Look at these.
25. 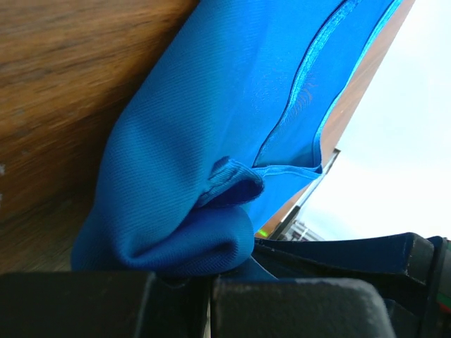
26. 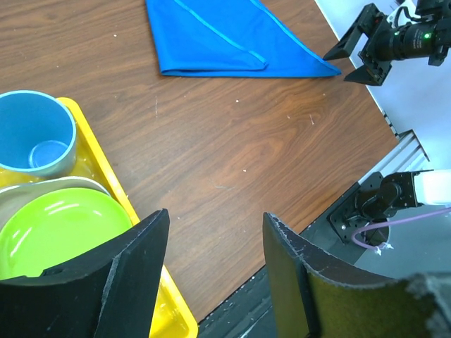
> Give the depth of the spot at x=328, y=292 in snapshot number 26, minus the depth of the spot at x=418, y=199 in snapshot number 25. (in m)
-0.526 m
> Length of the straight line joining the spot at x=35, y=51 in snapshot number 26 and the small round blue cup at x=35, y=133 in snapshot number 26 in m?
0.150 m
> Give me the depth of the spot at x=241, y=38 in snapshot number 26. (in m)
0.577 m
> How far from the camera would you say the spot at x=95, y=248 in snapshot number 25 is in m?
0.066 m
